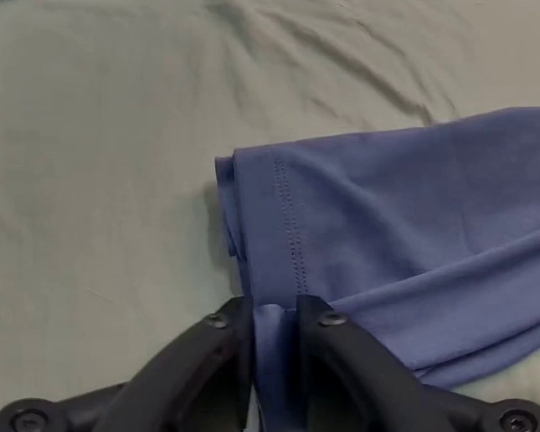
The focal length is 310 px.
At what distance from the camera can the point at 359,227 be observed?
0.14m

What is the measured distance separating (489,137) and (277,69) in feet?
0.48

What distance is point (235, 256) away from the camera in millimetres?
143

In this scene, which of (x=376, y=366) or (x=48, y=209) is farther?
(x=48, y=209)

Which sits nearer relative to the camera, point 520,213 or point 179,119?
point 520,213

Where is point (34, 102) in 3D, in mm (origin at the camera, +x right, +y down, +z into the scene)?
(-196, -85, 200)

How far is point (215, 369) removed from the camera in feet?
0.25

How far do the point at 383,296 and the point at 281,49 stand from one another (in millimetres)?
182

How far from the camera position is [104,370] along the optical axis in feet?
0.41

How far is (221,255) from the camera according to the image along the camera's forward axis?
5.79 inches

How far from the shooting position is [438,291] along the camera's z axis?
0.400ft

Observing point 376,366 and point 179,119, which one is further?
point 179,119

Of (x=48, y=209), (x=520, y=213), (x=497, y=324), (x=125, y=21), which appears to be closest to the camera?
(x=497, y=324)

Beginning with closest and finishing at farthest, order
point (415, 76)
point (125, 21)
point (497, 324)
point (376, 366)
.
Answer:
point (376, 366)
point (497, 324)
point (415, 76)
point (125, 21)

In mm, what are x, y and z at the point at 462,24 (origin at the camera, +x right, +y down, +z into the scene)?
(189, -176, 225)

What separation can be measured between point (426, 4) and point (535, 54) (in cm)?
12.7

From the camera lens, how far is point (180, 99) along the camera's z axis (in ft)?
0.62

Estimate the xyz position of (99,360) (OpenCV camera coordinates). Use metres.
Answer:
(-0.079, 0.072, 0.127)

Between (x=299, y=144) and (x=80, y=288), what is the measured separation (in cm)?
13.4

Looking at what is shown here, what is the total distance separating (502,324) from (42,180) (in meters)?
0.27

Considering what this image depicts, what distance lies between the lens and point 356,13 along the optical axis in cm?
22.8

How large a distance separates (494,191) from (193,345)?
0.526 feet

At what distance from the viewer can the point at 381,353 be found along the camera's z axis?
0.08 meters
